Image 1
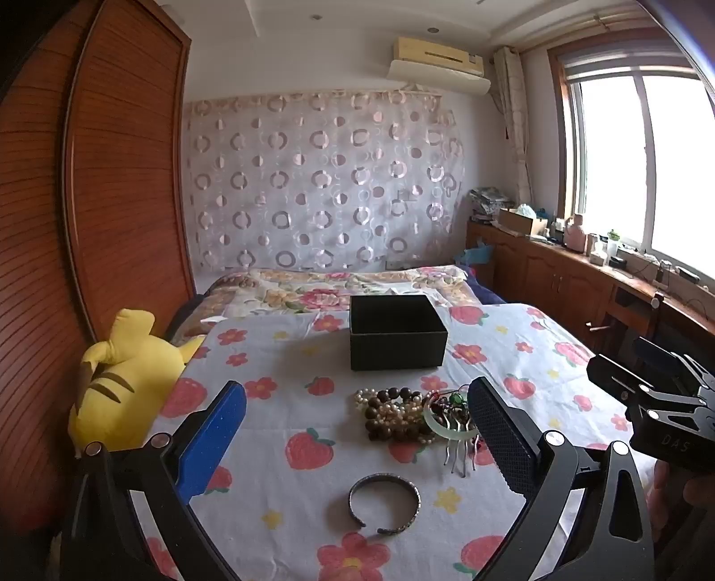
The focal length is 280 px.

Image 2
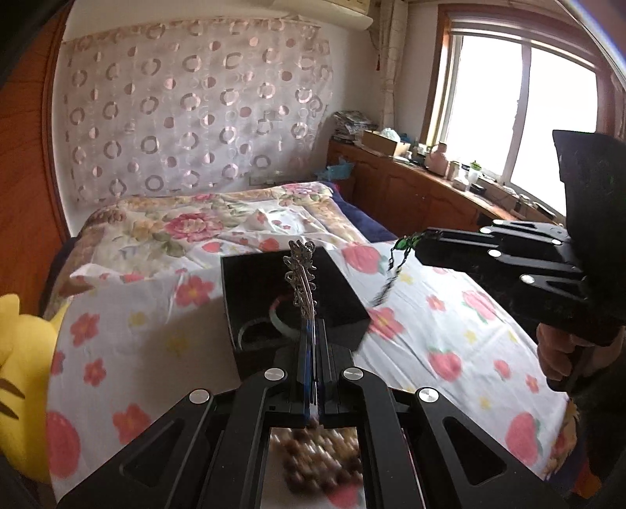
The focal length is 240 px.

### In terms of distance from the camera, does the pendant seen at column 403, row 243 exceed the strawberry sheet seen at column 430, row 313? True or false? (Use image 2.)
False

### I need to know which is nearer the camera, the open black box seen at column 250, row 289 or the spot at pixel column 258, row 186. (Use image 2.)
open black box seen at column 250, row 289

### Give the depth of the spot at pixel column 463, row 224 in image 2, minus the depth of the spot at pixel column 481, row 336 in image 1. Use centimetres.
76

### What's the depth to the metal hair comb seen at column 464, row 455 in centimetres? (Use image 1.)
23

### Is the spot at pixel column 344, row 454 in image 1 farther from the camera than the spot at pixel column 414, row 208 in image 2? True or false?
False

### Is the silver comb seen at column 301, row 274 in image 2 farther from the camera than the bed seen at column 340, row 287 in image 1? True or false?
False

